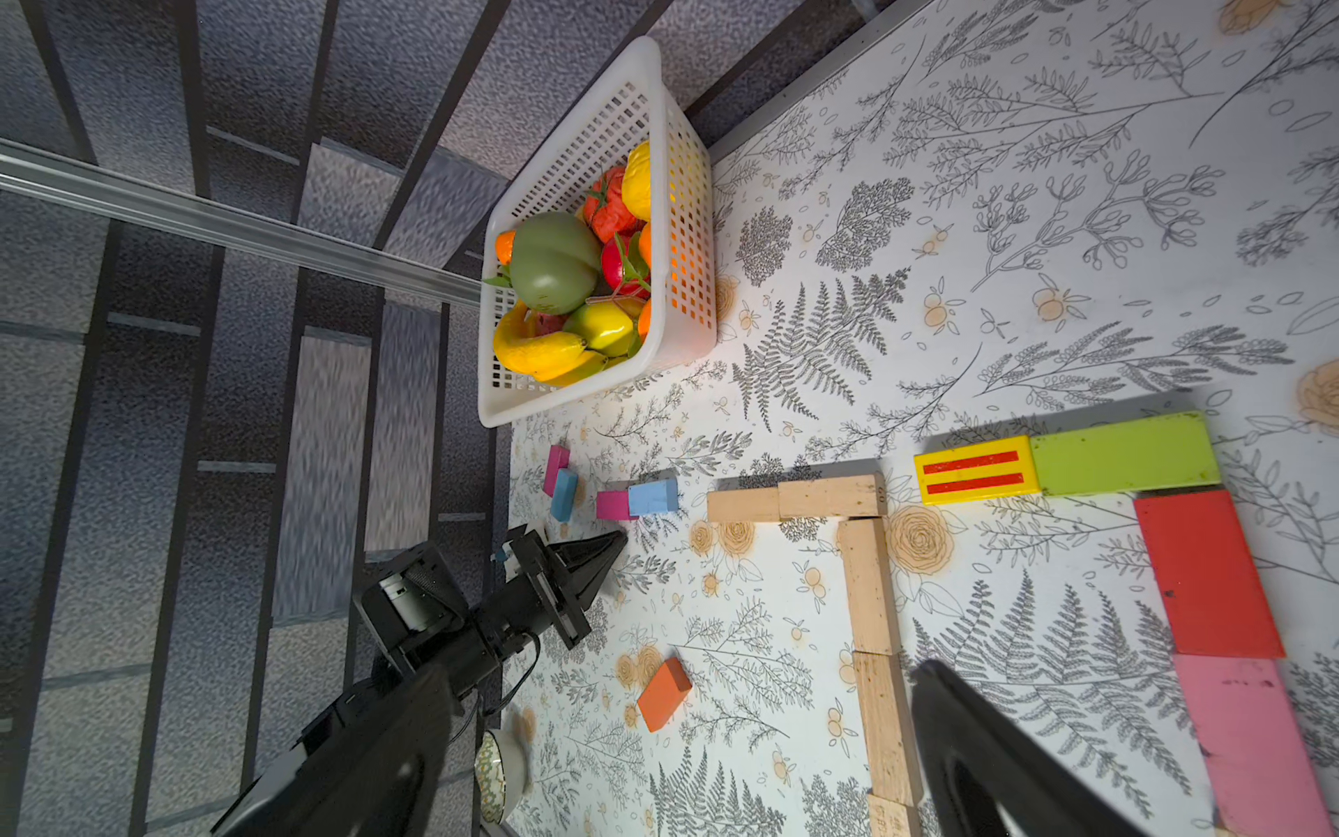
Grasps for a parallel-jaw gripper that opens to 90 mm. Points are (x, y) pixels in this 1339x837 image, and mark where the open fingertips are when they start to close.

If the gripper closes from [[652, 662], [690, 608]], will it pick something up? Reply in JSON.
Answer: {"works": false, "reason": "misses"}

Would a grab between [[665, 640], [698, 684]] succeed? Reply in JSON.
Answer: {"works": false, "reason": "slips"}

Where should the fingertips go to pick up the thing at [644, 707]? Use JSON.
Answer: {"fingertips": [[653, 669], [681, 725]]}

